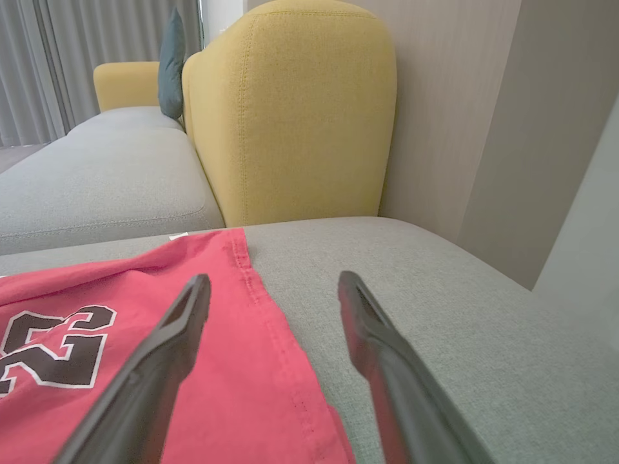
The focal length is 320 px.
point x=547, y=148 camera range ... 52.8 cm
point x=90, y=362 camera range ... 18.9 cm
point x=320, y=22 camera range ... 50.6 cm
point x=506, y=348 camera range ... 26.2 cm
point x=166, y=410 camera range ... 6.6 cm
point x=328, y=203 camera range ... 61.6 cm
